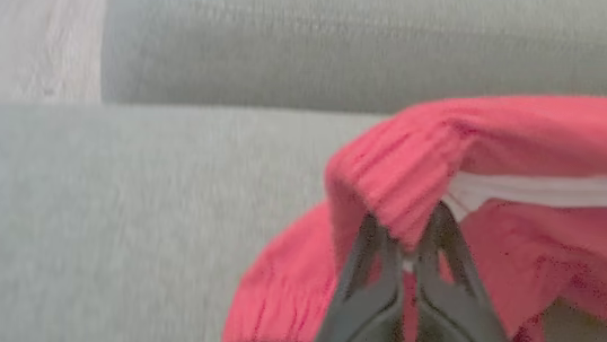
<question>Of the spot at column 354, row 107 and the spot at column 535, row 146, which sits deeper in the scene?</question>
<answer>spot at column 354, row 107</answer>
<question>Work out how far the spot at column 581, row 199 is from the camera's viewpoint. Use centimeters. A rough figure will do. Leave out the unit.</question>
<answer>12</answer>
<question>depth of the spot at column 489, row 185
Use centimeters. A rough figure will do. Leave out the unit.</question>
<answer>12</answer>
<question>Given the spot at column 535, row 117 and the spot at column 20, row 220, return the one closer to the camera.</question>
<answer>spot at column 535, row 117</answer>
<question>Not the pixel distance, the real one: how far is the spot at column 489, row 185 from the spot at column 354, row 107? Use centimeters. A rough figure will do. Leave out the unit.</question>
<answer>30</answer>
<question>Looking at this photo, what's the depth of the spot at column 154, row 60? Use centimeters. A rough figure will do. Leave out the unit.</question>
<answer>41</answer>
